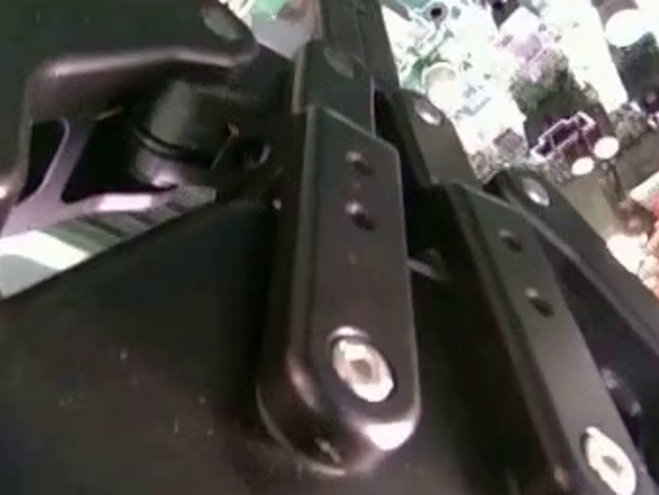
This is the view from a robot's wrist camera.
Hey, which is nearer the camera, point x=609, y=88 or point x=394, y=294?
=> Point x=394, y=294
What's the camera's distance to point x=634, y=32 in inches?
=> Approximately 7.0 in
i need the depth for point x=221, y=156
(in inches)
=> Approximately 4.2 in
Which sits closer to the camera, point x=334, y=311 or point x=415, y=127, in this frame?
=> Point x=334, y=311
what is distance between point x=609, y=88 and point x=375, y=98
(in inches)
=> Approximately 4.0 in
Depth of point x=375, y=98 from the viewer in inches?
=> Approximately 4.6 in
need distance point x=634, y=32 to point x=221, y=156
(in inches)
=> Approximately 4.4 in
